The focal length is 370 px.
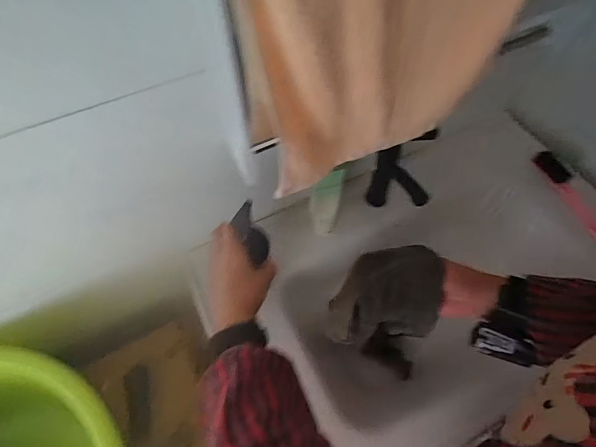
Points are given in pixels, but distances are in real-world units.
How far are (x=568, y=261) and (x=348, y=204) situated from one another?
0.424 meters

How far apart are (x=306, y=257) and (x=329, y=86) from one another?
46.1 centimetres

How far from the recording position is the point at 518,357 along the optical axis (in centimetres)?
45.5

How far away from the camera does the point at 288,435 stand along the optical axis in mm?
321

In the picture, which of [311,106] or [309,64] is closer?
[309,64]

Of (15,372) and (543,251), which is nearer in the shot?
(15,372)

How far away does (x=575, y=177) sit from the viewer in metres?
0.743

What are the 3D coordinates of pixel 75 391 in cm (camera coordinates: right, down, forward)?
(-32.5, 24.4, 53.6)

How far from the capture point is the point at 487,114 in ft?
2.705

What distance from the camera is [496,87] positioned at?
0.773 m

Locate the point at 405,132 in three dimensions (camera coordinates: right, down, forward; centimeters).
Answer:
(13.3, -11.4, 45.6)

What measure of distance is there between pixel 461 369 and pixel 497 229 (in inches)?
11.58

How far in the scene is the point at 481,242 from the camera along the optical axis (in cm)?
76.3

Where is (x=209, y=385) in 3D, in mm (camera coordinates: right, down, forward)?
(-88, 159, 367)

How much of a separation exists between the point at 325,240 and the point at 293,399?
1.382 feet

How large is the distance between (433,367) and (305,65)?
1.845 ft

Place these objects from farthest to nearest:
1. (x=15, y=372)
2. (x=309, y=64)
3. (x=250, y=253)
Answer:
(x=15, y=372)
(x=250, y=253)
(x=309, y=64)

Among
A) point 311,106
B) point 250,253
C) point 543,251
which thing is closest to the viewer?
point 311,106

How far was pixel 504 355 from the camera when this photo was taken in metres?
0.456

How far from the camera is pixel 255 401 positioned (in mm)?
340

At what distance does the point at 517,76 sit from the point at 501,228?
31.2 cm

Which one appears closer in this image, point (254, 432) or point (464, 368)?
point (254, 432)

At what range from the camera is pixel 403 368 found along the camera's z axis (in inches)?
26.33
